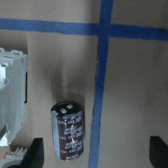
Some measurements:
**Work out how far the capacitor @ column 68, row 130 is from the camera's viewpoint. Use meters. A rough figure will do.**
Somewhere near 0.16 meters.

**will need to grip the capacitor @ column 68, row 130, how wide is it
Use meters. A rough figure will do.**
About 0.03 meters across.

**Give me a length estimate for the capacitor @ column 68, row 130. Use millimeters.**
57 millimeters or so.

